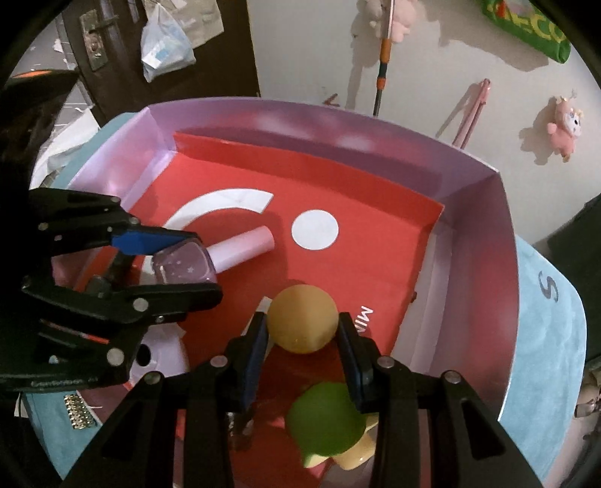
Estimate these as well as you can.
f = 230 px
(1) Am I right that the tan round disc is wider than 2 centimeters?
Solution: Yes
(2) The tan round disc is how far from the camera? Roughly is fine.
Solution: The tan round disc sits about 11 centimeters away.
